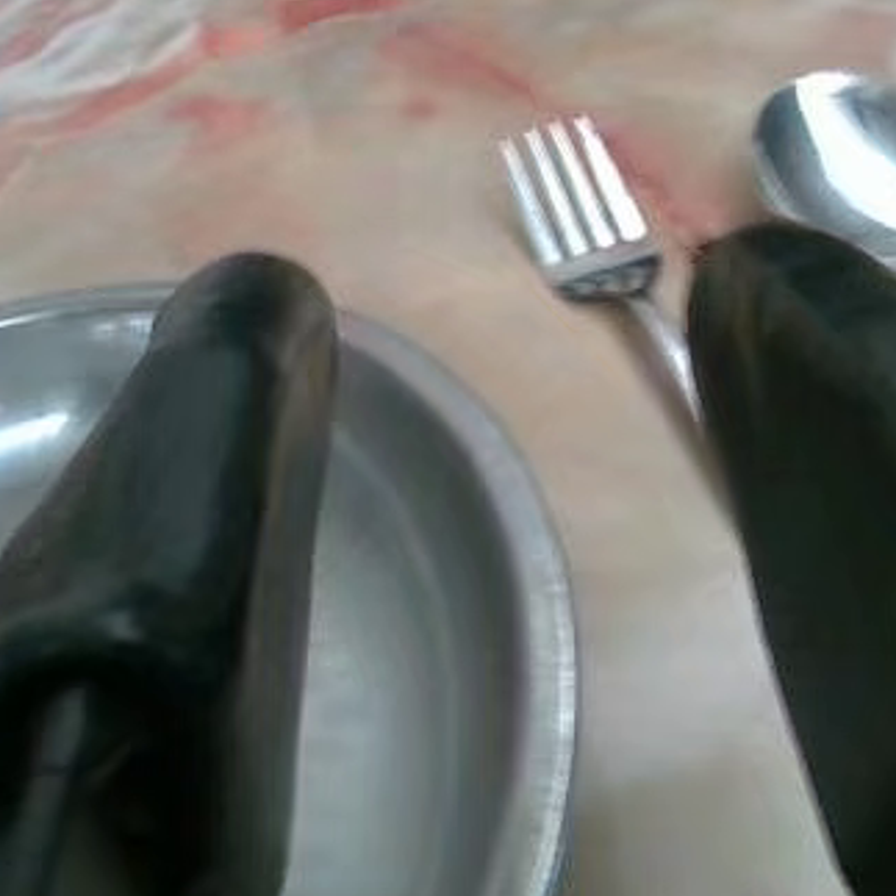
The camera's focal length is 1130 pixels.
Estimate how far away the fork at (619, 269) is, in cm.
24.1
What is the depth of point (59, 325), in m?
0.219
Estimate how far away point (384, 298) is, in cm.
24.5
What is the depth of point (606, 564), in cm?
17.3
